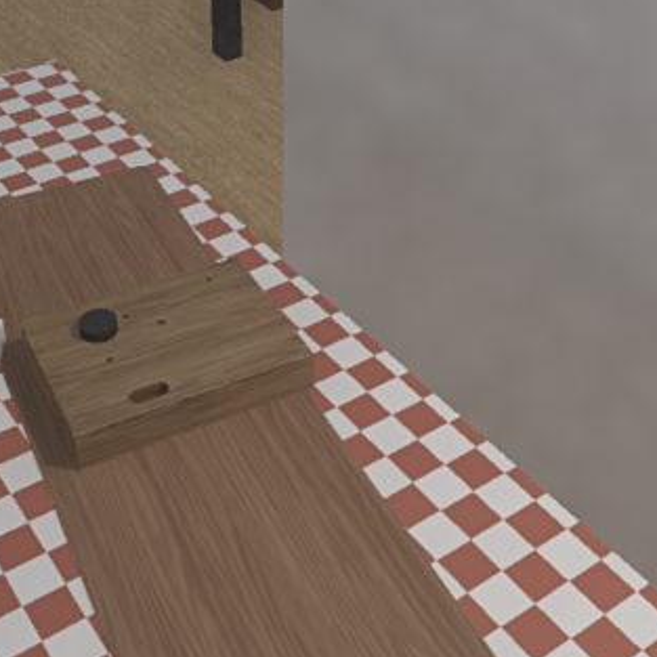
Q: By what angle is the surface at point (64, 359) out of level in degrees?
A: approximately 0 degrees
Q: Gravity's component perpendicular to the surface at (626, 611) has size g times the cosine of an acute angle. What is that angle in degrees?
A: approximately 0 degrees
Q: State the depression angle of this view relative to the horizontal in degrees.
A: approximately 41 degrees
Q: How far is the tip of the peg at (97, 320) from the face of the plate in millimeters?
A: approximately 10mm
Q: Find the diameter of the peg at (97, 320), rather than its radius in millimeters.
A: approximately 31mm
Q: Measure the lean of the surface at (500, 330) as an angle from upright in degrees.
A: approximately 0 degrees
